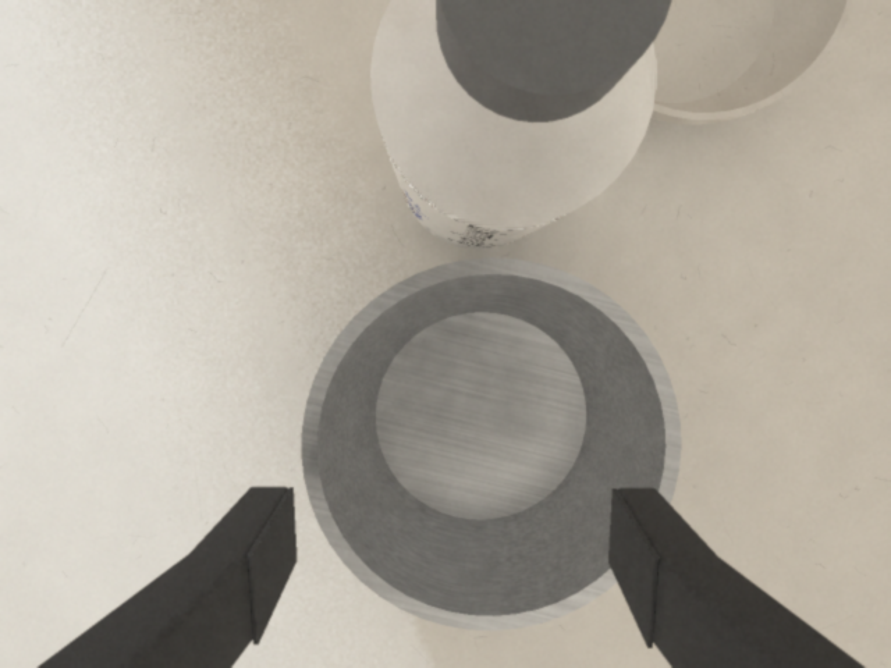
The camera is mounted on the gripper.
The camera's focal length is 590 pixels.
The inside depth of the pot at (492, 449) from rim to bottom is 3.9 centimeters.
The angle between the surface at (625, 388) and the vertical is 18 degrees.
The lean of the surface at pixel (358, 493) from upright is 18 degrees.
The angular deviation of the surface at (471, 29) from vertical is 90 degrees.
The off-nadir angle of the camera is 5 degrees.
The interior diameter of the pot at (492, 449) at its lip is 9.7 centimeters.
